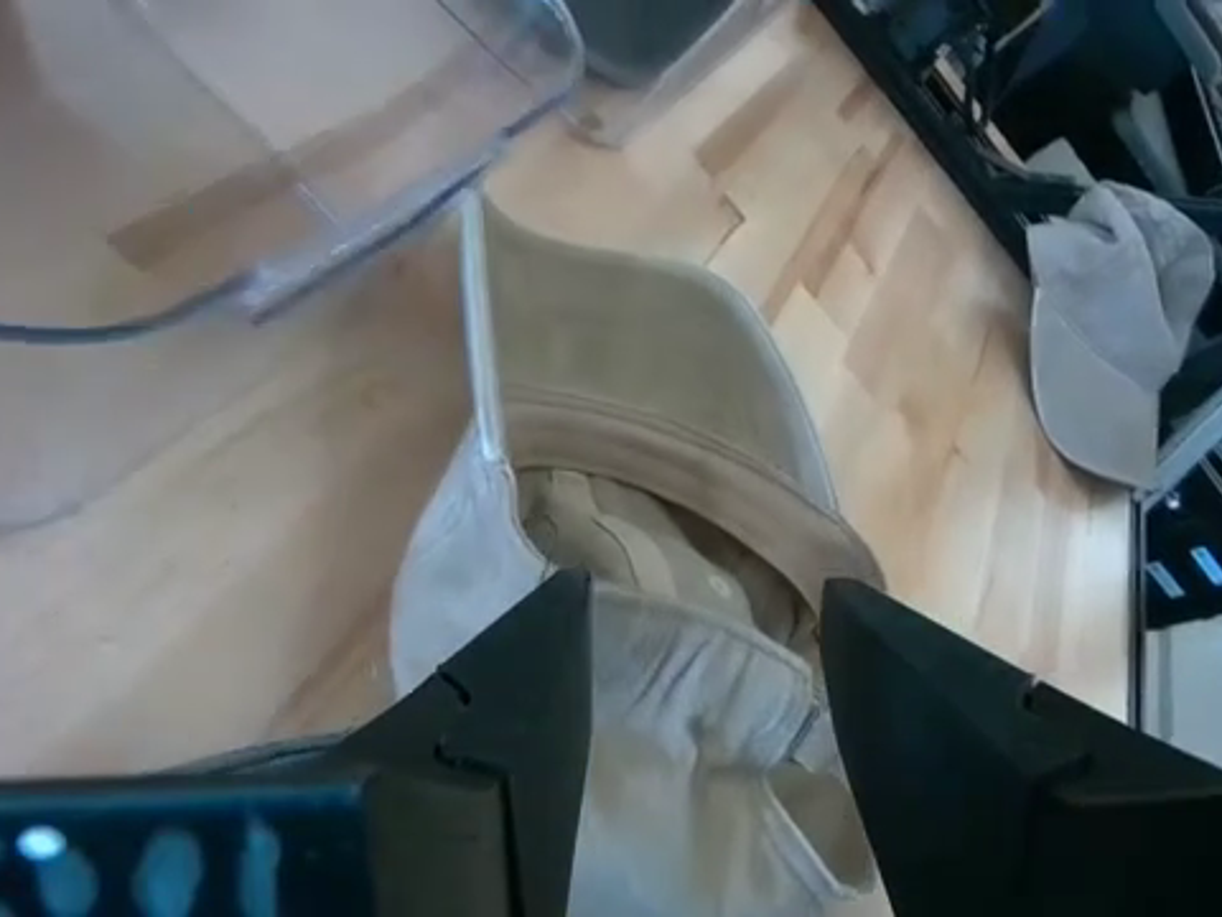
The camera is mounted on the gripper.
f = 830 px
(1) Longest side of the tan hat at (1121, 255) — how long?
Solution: Best guess, 20.6 centimeters.
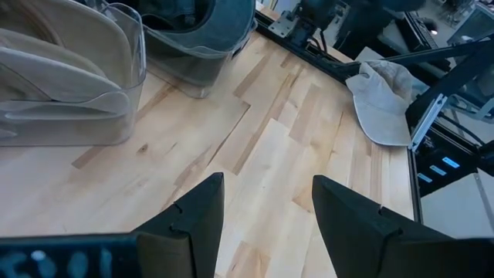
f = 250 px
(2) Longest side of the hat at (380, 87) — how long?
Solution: Best guess, 20.8 centimeters.
